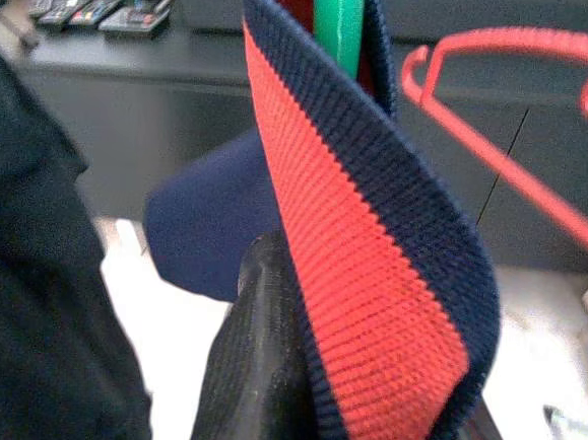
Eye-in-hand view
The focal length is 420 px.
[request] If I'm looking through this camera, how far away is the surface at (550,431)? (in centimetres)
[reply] 74.3 cm
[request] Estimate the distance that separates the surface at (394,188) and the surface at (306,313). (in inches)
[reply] 0.9 in
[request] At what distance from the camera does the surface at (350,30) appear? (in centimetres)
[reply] 6.2 cm
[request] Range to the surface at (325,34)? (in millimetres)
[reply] 63 mm
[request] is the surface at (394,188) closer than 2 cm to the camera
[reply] nope
